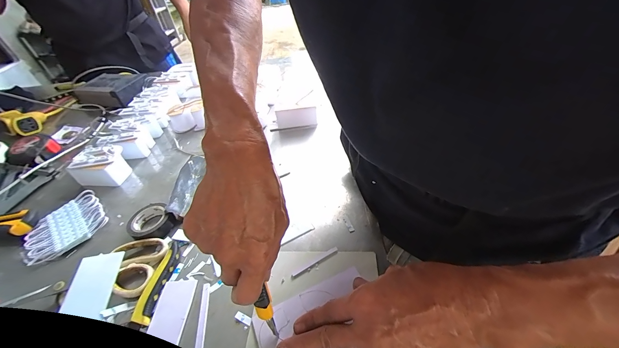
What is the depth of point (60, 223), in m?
0.396
